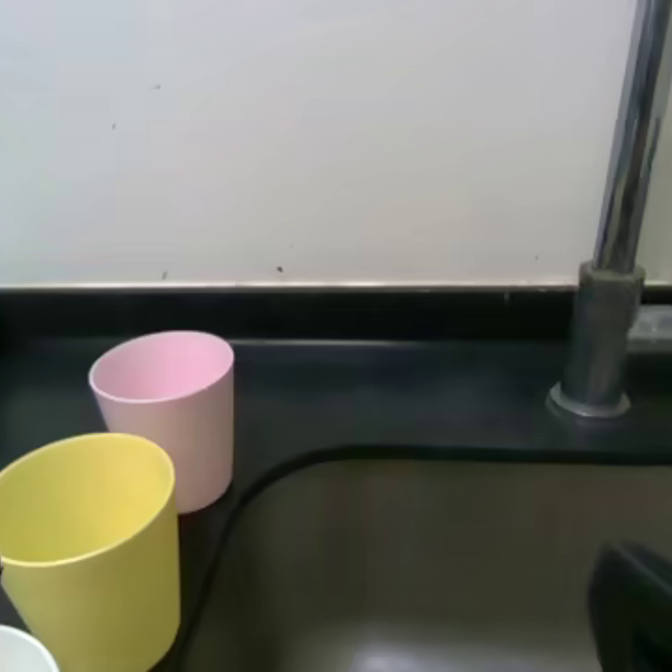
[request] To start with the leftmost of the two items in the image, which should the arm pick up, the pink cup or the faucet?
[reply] the pink cup
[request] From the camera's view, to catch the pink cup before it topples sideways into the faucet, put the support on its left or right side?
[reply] right
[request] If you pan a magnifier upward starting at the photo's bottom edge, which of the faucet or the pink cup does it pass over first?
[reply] the pink cup
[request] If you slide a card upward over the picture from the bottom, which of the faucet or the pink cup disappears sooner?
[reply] the pink cup
